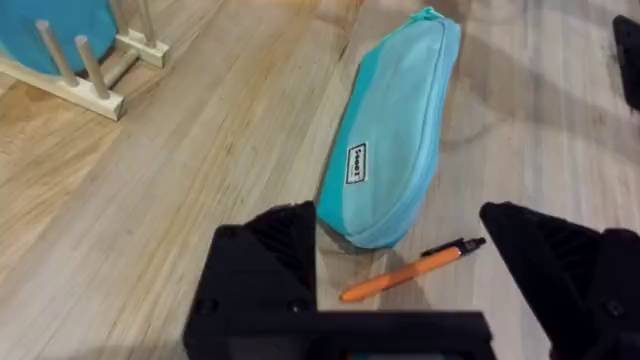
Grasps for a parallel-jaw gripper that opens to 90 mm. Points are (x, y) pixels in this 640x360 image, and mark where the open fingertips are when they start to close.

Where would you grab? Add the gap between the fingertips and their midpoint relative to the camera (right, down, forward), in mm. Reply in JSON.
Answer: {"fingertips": [[410, 251], [426, 284]], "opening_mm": 29, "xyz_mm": [84, 70, 302]}

